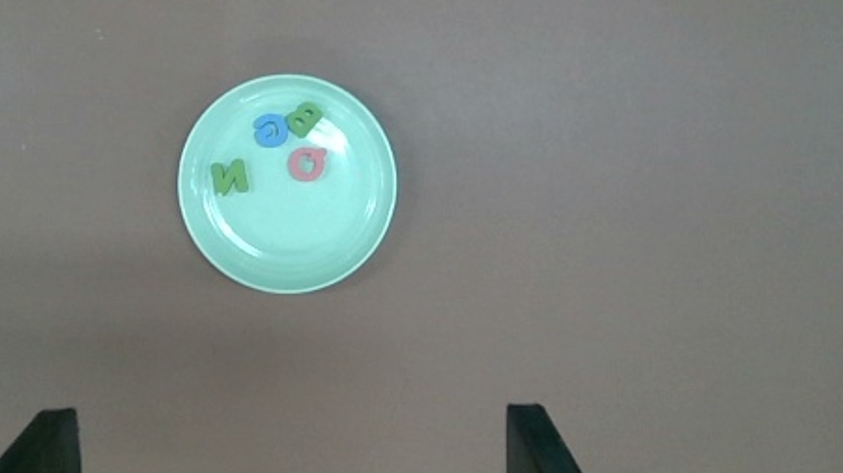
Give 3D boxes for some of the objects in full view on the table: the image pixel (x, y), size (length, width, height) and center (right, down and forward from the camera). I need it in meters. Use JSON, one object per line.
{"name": "mint green plate", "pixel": [286, 184], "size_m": [0.194, 0.192, 0.018], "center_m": [-0.123, -0.048, 0.660]}

